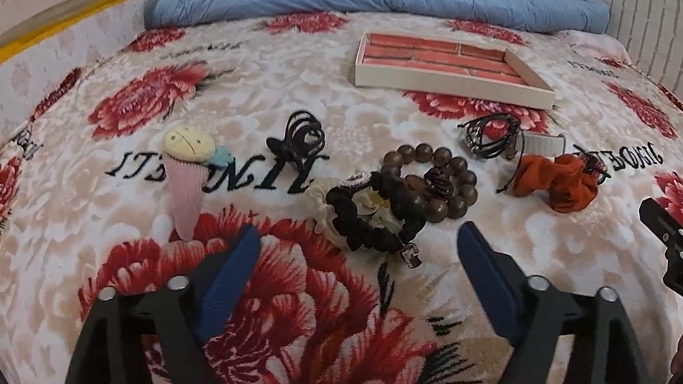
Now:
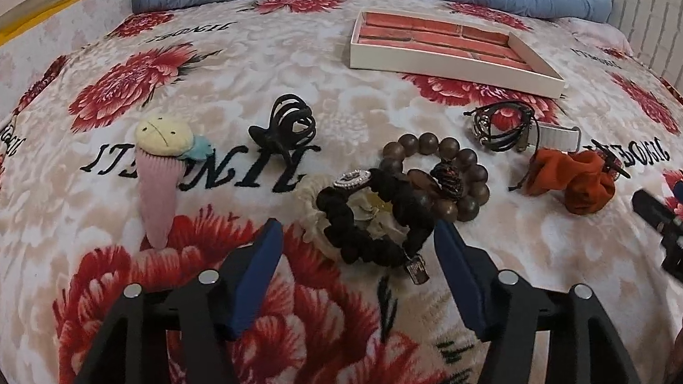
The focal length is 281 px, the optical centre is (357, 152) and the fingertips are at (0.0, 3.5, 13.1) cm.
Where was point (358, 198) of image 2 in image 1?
[361, 196]
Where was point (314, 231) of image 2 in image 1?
[324, 223]
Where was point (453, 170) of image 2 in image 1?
[444, 173]
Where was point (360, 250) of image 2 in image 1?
[363, 238]
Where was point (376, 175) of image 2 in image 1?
[376, 177]
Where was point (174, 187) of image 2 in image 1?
[199, 189]
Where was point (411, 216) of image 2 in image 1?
[407, 212]
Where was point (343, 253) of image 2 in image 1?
[349, 241]
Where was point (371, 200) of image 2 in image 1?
[372, 198]
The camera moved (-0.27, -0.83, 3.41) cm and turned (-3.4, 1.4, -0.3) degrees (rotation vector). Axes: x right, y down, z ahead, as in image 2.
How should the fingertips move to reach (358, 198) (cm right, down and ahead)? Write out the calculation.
Same point in image 1: (361, 196)
Lens distortion: small
Corrected for the turn = (361, 196) rotated by (3.4, -1.4, 0.3) degrees = (354, 179)
Parallax in y = 179 − 198 = -19 px
Pixels from centre = 179 − 152 = 27 px
Depth = (focal length × move down − pixels from centre × move ahead) ÷ parallax = (281 × (-0.83) − 27 × 3.41) ÷ (-19) = (-233.23 − 92.07) ÷ (-19) = -325.3 ÷ (-19) = 17.1 cm
Right of the camera = (x − centre x) × depth ÷ focal length = (358 − 357) × 17.1 ÷ 281 = 0.1 cm
Down from the camera = (y − centre y) × depth ÷ focal length = (198 − 152) × 17.1 ÷ 281 = 2.8 cm
Offset = (right, down, depth) − fingertips = (0.1, 2.8, 17.1) − (0.0, 3.5, 13.1) = (0.1, -0.7, 4.0) cm
Would the fingertips close on that exact spot? no
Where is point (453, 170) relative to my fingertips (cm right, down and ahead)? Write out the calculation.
Same point in image 1: (444, 173)
Lens distortion: small
Corrected for the turn = (444, 173) rotated by (3.4, -1.4, 0.3) degrees = (436, 157)
Parallax in x = 436 − 453 = -17 px
Pixels from centre = 436 − 357 = 79 px
Depth = (focal length × move right − pixels from centre × move ahead) ÷ parallax = (281 × (-0.27) − 79 × 3.41) ÷ (-17) = (-75.87 − 269.39) ÷ (-17) = -345.26 ÷ (-17) = 20.3 cm
Right of the camera ≈ 7.3 cm
Down from the camera ≈ 1.3 cm
Offset = (right, down, depth) − fingertips = (7.3, 1.3, 20.3) − (0.0, 3.5, 13.1) = (7.3, -2.2, 7.2) cm
Would the fingertips close on that exact spot? no
